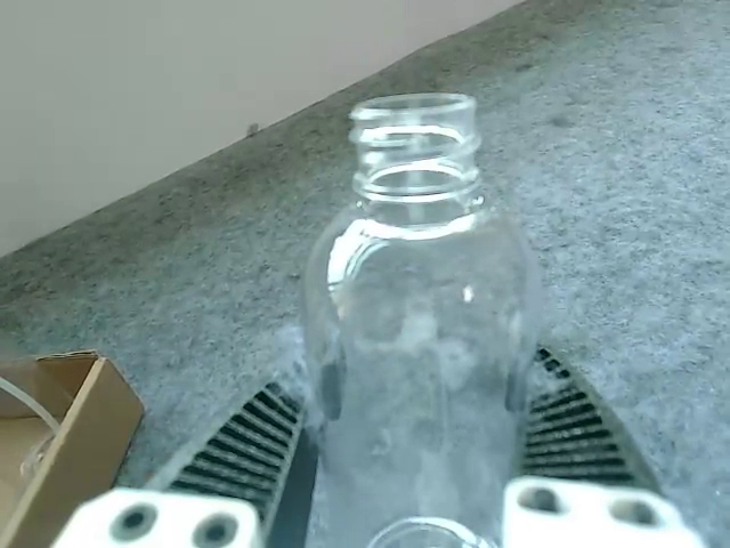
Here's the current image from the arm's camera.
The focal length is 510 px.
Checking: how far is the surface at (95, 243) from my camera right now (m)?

0.39

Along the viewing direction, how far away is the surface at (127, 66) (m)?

0.40

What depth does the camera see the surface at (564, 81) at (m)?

0.43

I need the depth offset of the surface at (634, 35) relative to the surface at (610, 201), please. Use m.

0.16

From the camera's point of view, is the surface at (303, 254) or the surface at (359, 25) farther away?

surface at (359, 25)

